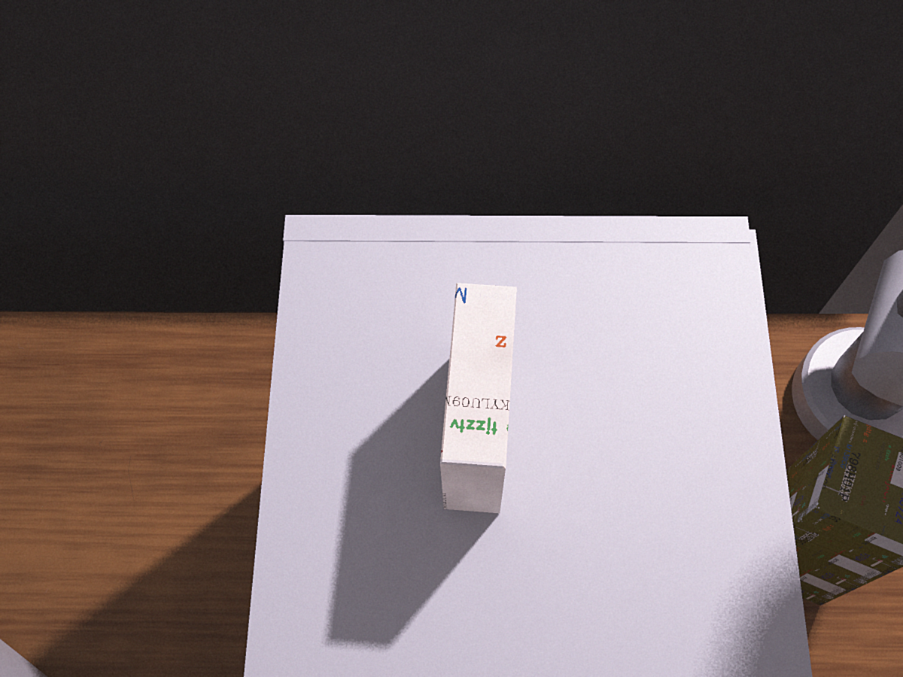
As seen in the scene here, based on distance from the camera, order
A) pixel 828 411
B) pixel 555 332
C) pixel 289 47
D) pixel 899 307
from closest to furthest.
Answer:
pixel 555 332
pixel 899 307
pixel 289 47
pixel 828 411

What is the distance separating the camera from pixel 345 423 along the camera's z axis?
0.49 m

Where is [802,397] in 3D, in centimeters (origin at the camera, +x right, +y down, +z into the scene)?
(29.2, 4.9, 82.0)

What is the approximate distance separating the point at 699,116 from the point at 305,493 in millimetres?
504

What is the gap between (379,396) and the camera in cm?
49.8

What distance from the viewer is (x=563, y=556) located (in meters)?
0.46

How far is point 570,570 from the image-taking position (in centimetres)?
46.1

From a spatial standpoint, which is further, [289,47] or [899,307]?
[289,47]

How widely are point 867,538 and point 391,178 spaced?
0.50 metres

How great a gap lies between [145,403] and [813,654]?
1.914ft

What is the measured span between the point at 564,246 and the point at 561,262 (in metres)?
0.01

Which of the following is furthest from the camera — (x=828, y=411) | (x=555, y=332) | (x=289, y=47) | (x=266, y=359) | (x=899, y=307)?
(x=266, y=359)

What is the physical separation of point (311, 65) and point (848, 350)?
481mm

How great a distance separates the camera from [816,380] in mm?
816

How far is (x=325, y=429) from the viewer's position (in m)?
0.49

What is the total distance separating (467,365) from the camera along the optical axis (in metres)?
0.42

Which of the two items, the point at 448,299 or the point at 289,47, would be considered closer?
the point at 448,299

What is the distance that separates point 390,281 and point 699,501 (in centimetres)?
19.3

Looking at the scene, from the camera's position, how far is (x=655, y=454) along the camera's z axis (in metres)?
0.48

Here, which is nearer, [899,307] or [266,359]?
[899,307]

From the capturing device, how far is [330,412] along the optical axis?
0.49 meters

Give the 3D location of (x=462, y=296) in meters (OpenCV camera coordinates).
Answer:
(0.005, -0.018, 0.433)

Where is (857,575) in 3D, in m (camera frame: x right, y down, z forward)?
(0.280, 0.164, 0.680)
